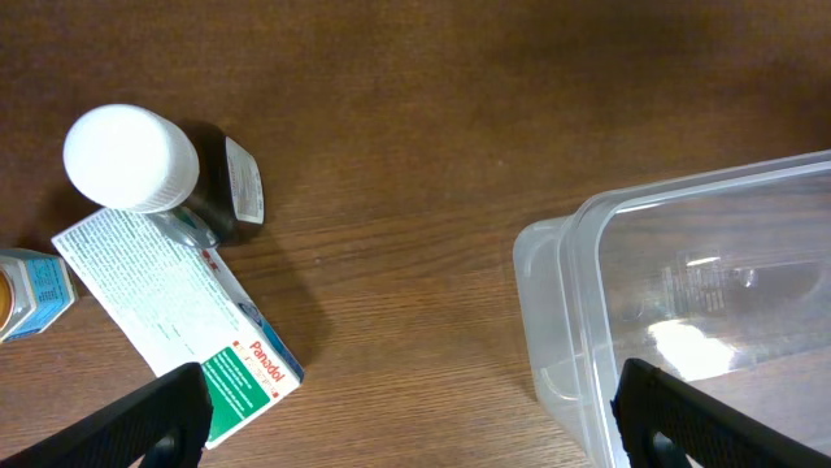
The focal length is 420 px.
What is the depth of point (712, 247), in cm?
26.1
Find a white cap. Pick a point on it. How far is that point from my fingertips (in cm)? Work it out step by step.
Where the fingertips would meet: at (412, 384), depth ≈ 9.5 cm
White cap: at (131, 160), depth ≈ 11.8 cm
Forward = object depth - fingertip depth = 11.8 - 9.5 = 2.3 cm
Right of the fingertips ≈ -8.0 cm
Down from the fingertips ≈ -5.5 cm
Straight-line distance = √(forward² + right² + down²) = √(2.3² + (-8.0)² + (-5.5)²) = 10.0 cm
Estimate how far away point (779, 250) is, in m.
0.267
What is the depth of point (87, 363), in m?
0.217
